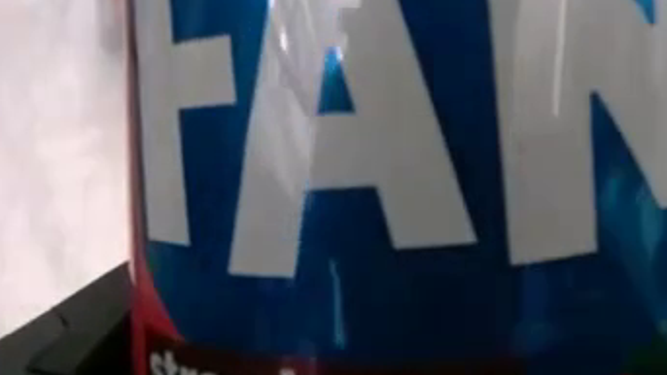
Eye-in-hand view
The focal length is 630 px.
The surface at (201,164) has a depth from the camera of 2.4 inches.
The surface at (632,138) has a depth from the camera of 2.2 inches.
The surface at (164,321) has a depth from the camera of 2.6 inches.
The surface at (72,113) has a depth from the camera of 14.8 inches.
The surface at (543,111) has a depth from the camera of 2.2 inches.
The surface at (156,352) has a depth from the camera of 2.7 inches.
